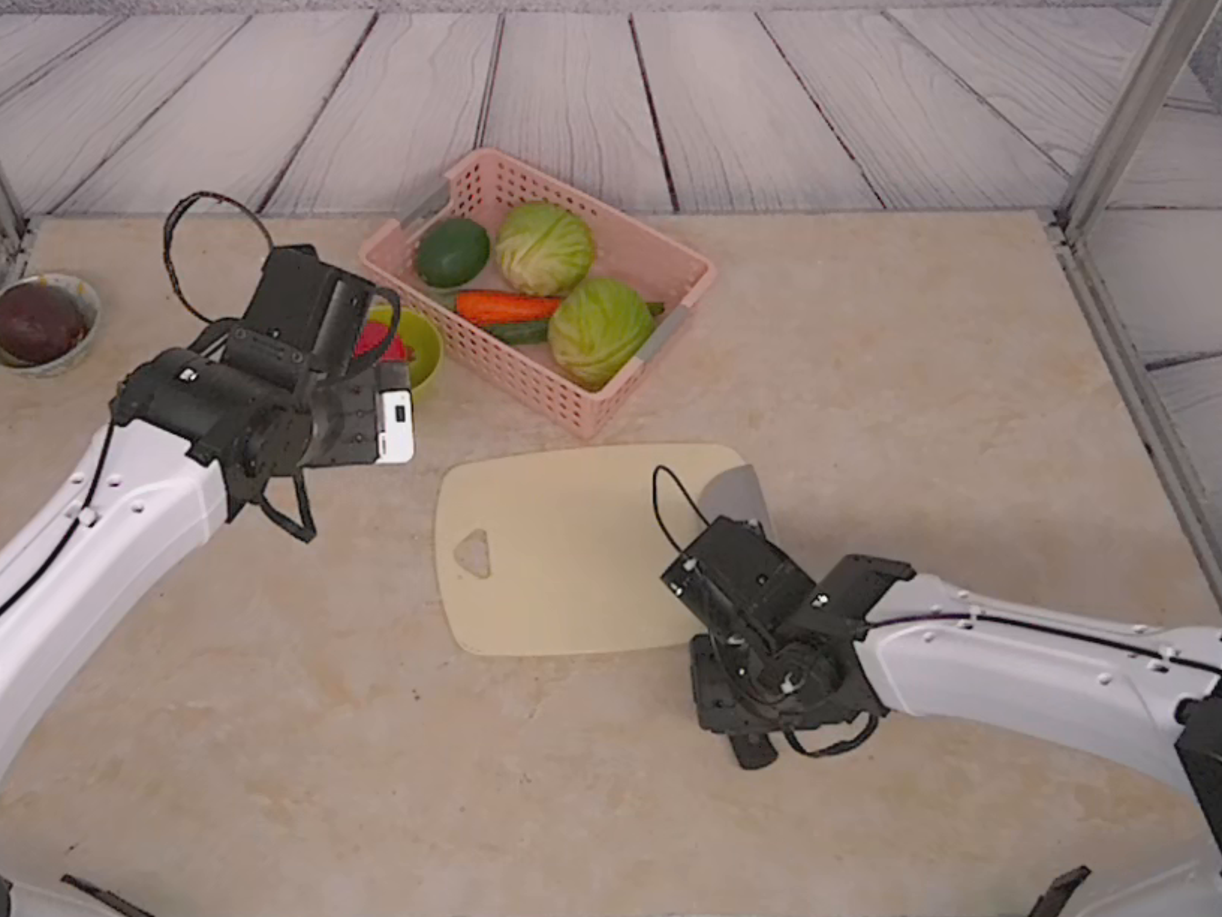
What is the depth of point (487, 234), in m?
1.16
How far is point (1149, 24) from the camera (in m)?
1.09
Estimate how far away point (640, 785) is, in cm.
85.0
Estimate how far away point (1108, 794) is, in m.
0.85
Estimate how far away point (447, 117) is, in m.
1.17
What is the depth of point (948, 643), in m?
0.58
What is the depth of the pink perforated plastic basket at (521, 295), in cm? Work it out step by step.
Edges: (467, 398), (575, 192)
True size ≈ 24.3 cm
Apparent size = √((575 − 467)² + (398 − 192)²) = 233 px
Focal length ≈ 1130 px
Distance = focal length × true size ÷ apparent size = 1130 × 24.3 ÷ 233 = 117.8 cm
